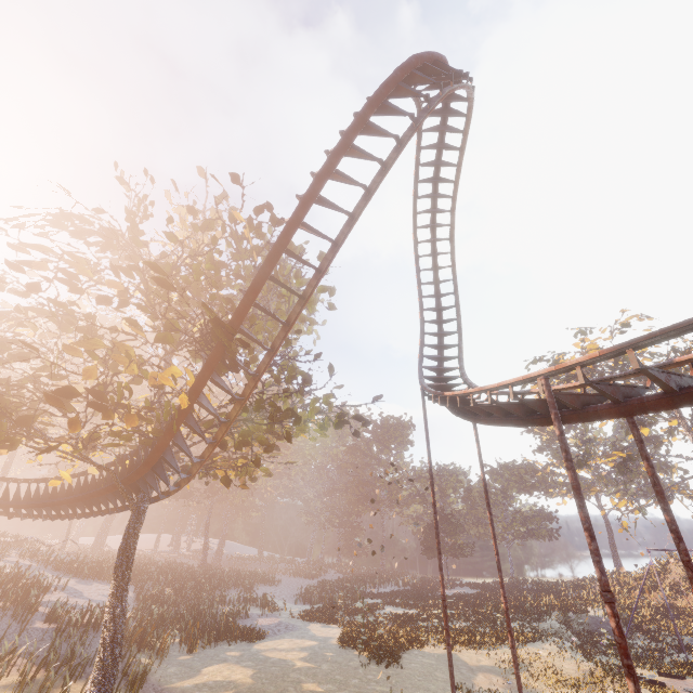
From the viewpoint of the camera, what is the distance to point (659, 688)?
53.7 ft

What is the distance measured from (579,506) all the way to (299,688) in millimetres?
15424

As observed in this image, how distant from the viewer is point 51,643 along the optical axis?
14398 mm

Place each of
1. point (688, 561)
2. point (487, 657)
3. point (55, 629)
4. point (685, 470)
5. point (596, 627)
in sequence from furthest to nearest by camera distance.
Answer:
point (685, 470)
point (596, 627)
point (487, 657)
point (55, 629)
point (688, 561)

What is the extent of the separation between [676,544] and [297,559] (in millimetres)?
85525

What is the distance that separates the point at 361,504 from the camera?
2362 inches

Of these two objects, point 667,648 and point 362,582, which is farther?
point 362,582

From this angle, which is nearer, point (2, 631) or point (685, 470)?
point (2, 631)

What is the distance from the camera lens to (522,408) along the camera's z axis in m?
9.55

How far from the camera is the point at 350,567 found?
73.2 metres

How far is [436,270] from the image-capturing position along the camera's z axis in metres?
21.5

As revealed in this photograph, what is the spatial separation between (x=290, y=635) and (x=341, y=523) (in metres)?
58.4

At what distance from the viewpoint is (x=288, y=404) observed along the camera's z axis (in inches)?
669

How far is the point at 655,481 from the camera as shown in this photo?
7145 mm

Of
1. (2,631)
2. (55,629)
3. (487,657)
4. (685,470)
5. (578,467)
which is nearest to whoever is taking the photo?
(2,631)

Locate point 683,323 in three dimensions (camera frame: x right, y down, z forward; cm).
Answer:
(541, -37, 555)

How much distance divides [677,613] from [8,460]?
220 feet

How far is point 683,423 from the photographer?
117 ft

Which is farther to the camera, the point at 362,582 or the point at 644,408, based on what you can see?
the point at 362,582

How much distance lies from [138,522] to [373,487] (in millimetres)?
51052

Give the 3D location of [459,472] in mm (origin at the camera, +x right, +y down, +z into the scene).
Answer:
(23655, 26372, 72438)

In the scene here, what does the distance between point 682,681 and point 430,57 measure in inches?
1276

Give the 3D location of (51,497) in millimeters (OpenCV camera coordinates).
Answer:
(-15767, 8072, 18516)
